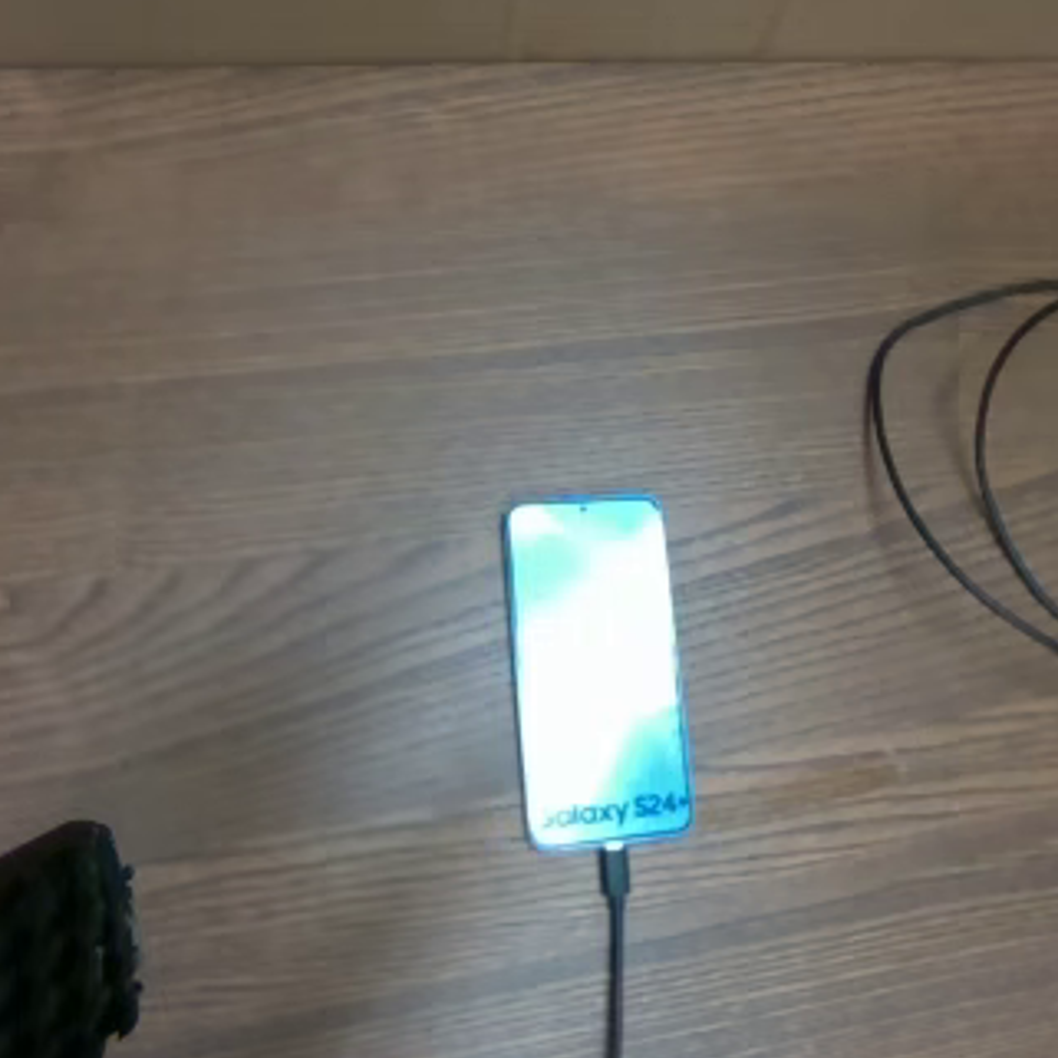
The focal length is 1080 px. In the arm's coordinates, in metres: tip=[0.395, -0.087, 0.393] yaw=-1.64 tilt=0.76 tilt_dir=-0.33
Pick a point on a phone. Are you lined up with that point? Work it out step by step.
Phone: pixel (588, 561)
Where the gripper would land if lowered straight down: (419, 817)
Gap right in the image ~ 0.070 m
Gap up in the image ~ 0.117 m
Image right, in the arm's axes = (cos(yaw), sin(yaw)) = (cos(-1.64), sin(-1.64)) = (-0.069, -0.998)
Image up, in the arm's axes = (-sin(yaw), cos(yaw)) = (0.998, -0.069)
Move = gap right * image right + gap up * image up = 0.070 * (-0.069, -0.998) + 0.117 * (0.998, -0.069) = (0.112, -0.078) m
Target = tip + move = (0.395, -0.087) + (0.112, -0.078) = (0.507, -0.165) m
Length of the move = sqrt(0.112**2 + (-0.078)**2) = 0.136 m
Lined up (within 0.02 m)? 0.136 >= 0.02, so no
